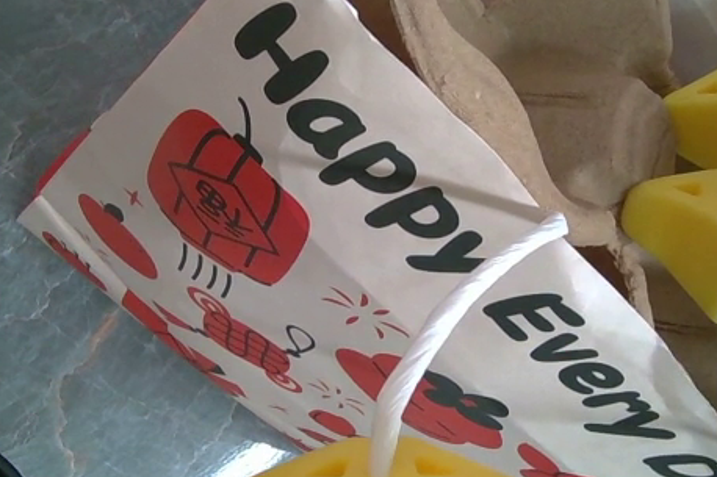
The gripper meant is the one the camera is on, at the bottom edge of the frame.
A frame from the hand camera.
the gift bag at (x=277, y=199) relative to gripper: 2.3 centimeters left, 1.8 centimeters up, 6.3 centimeters forward
